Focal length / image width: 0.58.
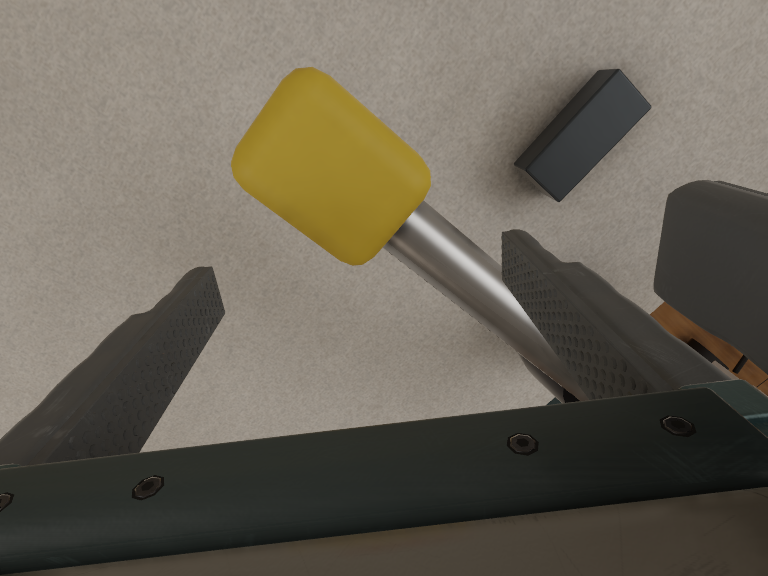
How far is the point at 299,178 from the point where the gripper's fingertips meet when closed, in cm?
5.5

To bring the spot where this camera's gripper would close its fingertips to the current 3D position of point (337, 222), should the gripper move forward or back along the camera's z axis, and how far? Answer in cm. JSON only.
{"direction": "forward", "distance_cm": 2.0}

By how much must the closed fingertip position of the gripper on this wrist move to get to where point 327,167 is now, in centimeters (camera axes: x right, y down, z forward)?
(-1.6, -5.1, 0.9)

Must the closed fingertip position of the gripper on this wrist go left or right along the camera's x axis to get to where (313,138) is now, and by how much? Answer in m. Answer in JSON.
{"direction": "left", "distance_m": 0.022}

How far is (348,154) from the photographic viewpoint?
0.706ft

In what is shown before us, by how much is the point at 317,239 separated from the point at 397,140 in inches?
2.51

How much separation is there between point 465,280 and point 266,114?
0.135 m

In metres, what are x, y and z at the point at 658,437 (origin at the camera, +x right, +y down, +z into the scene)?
(0.041, 0.023, 0.069)

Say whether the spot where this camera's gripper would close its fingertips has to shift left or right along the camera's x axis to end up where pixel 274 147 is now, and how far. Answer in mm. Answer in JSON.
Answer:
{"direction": "left", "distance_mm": 40}

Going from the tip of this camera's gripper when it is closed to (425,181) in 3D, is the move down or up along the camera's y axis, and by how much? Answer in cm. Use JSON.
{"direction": "up", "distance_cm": 4.6}

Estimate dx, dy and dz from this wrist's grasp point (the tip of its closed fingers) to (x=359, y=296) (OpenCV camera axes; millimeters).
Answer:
(-11, 14, 198)

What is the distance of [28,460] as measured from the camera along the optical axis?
0.096 meters

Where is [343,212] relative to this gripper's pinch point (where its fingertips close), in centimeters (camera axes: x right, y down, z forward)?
(-0.9, -3.1, 1.9)

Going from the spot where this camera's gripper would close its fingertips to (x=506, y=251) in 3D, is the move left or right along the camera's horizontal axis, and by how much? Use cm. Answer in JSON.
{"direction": "right", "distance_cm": 6.4}

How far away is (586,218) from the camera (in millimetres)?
388

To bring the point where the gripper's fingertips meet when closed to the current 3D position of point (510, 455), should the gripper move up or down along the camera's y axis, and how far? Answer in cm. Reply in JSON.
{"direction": "down", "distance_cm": 3.2}

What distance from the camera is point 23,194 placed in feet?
1.159

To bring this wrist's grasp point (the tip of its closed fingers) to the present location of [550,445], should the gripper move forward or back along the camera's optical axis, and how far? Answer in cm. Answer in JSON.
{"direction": "back", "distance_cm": 13.8}

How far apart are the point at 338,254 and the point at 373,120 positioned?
69 mm

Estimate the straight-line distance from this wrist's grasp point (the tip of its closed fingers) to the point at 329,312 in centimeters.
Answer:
20.8
